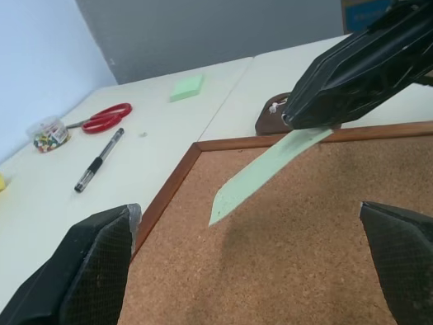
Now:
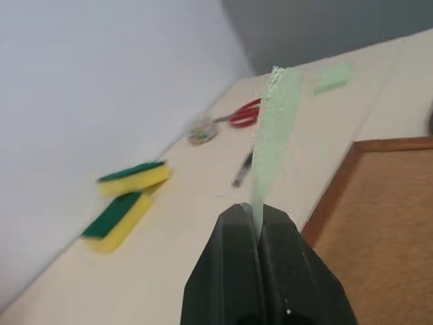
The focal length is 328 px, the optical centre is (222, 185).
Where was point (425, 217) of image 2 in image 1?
[243, 206]
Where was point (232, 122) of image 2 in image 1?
[85, 128]
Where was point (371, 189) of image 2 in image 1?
[203, 184]
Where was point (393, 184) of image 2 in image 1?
[222, 178]
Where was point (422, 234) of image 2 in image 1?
[239, 221]
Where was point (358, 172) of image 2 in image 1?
[193, 170]
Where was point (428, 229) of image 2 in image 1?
[244, 216]
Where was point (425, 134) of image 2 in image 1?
[254, 134]
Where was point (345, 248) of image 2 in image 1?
[172, 242]
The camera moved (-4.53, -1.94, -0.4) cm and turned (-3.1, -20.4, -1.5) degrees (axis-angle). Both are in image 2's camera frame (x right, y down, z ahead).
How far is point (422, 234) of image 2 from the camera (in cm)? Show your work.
In image 1: (239, 221)
Lens distortion: small
Without the rotation = (239, 221) rotated by (3.1, 20.4, 1.5) degrees = (362, 207)
Shift in x = 362 - 422 = -60 px
Pixels from centre = 362 - 222 = 140 px
Depth = (focal length · move right - pixels from centre · move ahead) / shift = (328 · (-4.53) - 140 · (-0.4)) / (-60) = (-1485.84 - (-56)) / (-60) = -1429.84 / (-60) = 23.8 cm
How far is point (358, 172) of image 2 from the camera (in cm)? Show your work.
In image 1: (193, 170)
Lens distortion: small
Without the rotation = (193, 170) rotated by (3.1, 20.4, 1.5) degrees = (313, 152)
Shift in x = 313 - 358 = -45 px
Pixels from centre = 313 - 222 = 91 px
Depth = (focal length · move right - pixels from centre · move ahead) / shift = (328 · (-4.53) - 91 · (-0.4)) / (-45) = (-1485.84 - (-36.4)) / (-45) = -1449.44 / (-45) = 32.2 cm
